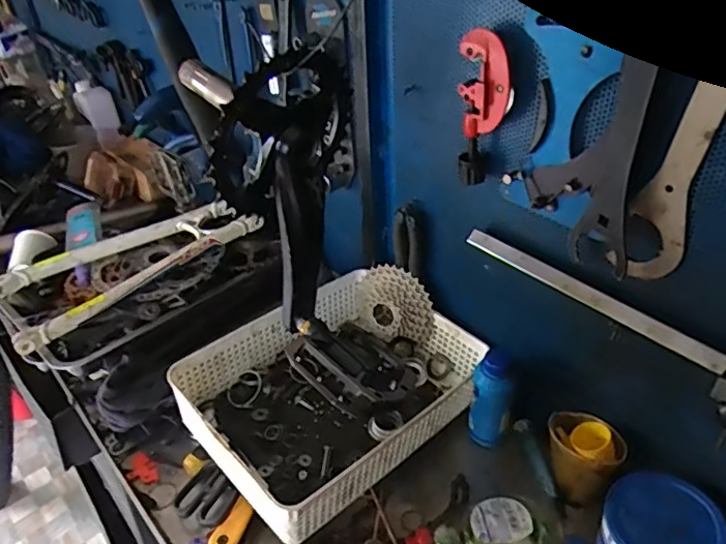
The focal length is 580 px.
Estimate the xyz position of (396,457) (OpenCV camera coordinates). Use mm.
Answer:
(38, 211, 661)

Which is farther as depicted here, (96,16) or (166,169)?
(96,16)

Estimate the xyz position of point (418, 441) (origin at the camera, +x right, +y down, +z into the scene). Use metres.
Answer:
(0.065, 0.198, 0.683)

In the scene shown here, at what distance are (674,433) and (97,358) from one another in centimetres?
69.4

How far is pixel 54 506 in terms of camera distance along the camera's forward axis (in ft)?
5.339

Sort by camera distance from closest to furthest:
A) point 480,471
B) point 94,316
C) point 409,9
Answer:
point 409,9 < point 480,471 < point 94,316

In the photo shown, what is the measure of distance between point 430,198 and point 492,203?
0.090 meters

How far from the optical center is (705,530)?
536 millimetres

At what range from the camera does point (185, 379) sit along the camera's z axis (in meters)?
0.705

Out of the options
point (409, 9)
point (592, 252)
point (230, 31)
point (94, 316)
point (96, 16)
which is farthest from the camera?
point (96, 16)

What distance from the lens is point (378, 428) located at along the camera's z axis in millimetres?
710

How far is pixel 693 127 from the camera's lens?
0.446 metres

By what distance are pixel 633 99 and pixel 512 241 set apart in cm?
23.9

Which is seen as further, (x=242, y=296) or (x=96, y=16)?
(x=96, y=16)

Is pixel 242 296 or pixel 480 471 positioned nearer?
pixel 480 471

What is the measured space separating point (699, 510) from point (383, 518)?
1.030 ft

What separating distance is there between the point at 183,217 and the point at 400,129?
41.0cm

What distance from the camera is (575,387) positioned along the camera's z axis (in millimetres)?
681

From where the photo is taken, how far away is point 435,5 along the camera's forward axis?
0.589m

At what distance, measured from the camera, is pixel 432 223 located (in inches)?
28.65

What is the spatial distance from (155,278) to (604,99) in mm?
627

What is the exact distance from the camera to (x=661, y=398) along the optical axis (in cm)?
61.9

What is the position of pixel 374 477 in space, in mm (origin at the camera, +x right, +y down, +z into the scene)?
(13, 227, 646)
